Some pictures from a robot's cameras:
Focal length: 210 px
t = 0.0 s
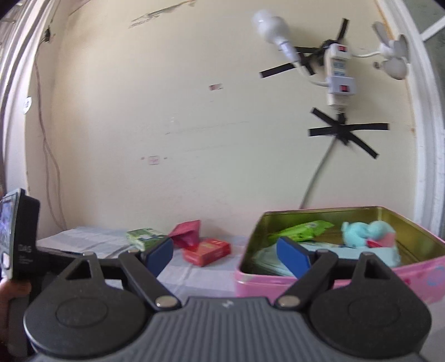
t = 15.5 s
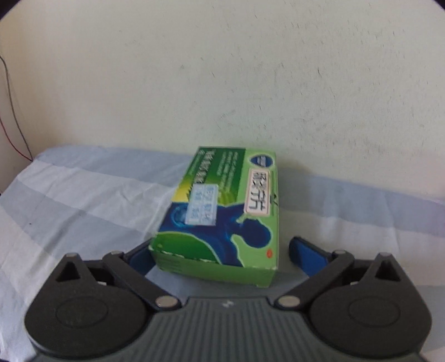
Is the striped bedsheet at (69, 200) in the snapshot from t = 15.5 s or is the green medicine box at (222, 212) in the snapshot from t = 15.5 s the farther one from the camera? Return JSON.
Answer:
{"estimate": "striped bedsheet"}
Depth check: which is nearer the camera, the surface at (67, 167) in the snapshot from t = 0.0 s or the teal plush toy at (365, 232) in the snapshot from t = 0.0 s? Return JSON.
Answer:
{"estimate": "teal plush toy at (365, 232) in the snapshot from t = 0.0 s"}
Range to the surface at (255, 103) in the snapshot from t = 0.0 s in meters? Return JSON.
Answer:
{"estimate_m": 0.479}
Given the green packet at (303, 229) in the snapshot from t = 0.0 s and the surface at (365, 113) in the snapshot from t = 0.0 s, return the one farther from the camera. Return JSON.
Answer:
{"estimate": "surface at (365, 113) in the snapshot from t = 0.0 s"}
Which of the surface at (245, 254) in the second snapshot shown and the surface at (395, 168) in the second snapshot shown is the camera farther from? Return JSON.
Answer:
{"estimate": "surface at (395, 168) in the second snapshot shown"}
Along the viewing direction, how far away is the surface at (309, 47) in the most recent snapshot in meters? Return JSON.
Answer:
{"estimate_m": 0.129}
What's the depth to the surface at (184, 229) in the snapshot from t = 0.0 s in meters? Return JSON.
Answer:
{"estimate_m": 0.475}
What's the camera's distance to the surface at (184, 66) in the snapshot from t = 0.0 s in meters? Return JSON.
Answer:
{"estimate_m": 0.495}
